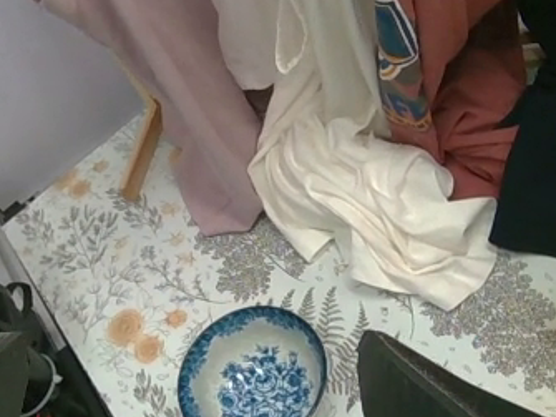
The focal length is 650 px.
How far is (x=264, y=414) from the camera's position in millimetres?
513

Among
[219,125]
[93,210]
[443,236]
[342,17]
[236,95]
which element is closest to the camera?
[342,17]

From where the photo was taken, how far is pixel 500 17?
1.895ft

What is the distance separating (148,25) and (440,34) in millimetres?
219

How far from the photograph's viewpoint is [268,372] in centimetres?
53.2

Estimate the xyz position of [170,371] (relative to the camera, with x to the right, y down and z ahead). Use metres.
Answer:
(-0.098, 0.147, 0.576)

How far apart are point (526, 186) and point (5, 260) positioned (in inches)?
21.98

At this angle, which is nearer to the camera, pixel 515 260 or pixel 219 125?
pixel 515 260

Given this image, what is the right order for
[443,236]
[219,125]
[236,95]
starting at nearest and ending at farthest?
[443,236]
[219,125]
[236,95]

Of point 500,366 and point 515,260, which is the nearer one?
point 500,366

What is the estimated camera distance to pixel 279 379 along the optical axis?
1.726ft

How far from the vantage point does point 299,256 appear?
610 millimetres

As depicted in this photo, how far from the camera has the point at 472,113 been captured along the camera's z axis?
1.822ft

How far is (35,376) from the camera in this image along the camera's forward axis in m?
0.563

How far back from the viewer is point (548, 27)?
0.578 metres

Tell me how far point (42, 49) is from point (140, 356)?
404mm

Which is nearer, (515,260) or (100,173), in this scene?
(515,260)

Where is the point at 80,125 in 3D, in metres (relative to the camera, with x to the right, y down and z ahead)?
(-0.262, -0.110, 0.851)

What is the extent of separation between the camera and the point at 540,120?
54.2 centimetres

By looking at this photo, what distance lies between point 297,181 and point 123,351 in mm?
229

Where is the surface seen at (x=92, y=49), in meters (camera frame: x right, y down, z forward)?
(-0.232, -0.198, 0.807)

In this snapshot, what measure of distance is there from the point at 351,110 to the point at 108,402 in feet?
1.115

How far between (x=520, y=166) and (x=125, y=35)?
320mm
